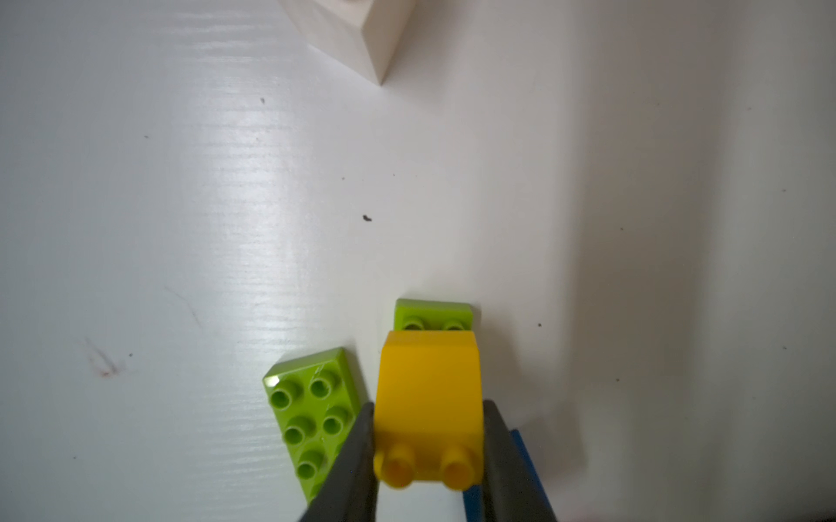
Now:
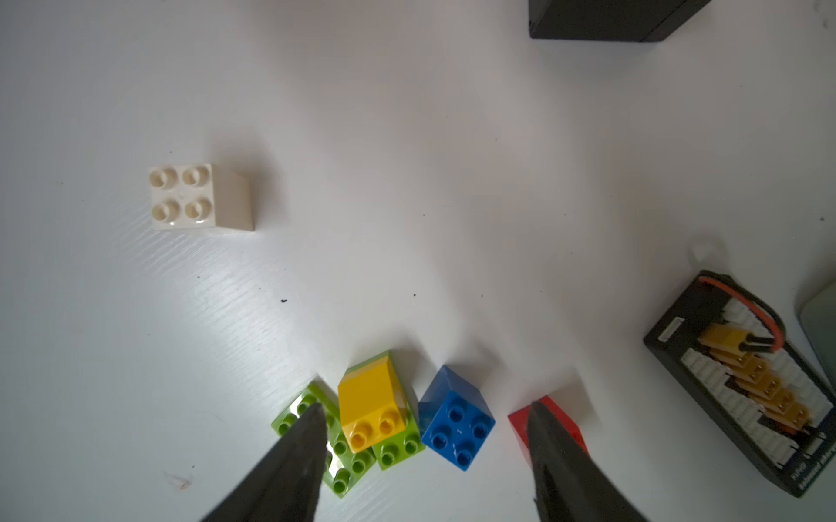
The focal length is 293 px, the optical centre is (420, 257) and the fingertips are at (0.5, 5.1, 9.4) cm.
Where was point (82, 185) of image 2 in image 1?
out of view
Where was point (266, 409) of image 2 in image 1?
[265, 343]
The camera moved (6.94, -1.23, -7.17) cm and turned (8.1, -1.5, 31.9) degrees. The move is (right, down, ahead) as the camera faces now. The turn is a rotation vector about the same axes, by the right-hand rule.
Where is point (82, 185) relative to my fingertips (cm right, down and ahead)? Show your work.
Match in image 1: out of view, so can't triangulate
Estimated depth ≈ 17.7 cm
Right of the camera ≈ -20.4 cm
Down from the camera ≈ -4.1 cm
From the fingertips = (right, down, depth) - fingertips = (-20.4, -4.1, 17.7) - (0.5, 5.1, 9.4) = (-20.9, -9.2, 8.3) cm
Between the fingers? no
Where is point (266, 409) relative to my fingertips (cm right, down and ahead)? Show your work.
Match in image 1: (265, 343)
Lens distortion: small
Without the rotation = (265, 343) rotated by (-8.1, 1.5, -31.9) degrees = (348, 460)
Disparity in x = 348 - 266 = 82 px
Pixels from centre = 348 - 420 = -72 px
Depth = (focal length · move right - pixels from centre · move ahead) / disparity = (293 · 6.94 - (-72) · (-7.17)) / 82 = (2033.42 - 516.24) / 82 = 1517.18 / 82 = 18.5 cm
Right of the camera ≈ -9.8 cm
Down from the camera ≈ 8.9 cm
From the fingertips = (right, down, depth) - fingertips = (-9.8, 8.9, 18.5) - (0.5, 5.1, 9.4) = (-10.3, 3.8, 9.1) cm
Between the fingers? no
